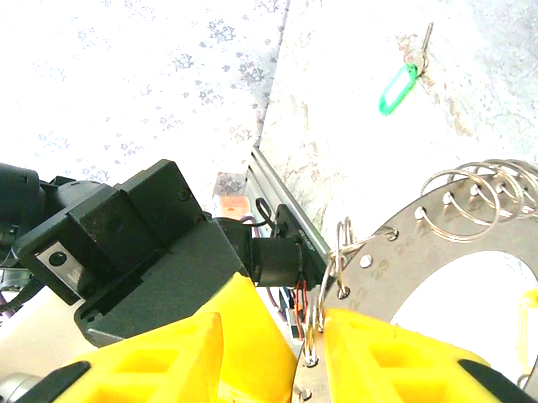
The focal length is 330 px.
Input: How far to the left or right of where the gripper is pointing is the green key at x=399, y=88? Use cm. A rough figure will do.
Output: right 11
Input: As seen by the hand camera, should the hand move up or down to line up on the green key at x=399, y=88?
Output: up
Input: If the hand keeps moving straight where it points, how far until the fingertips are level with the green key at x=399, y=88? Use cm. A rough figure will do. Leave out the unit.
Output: 22
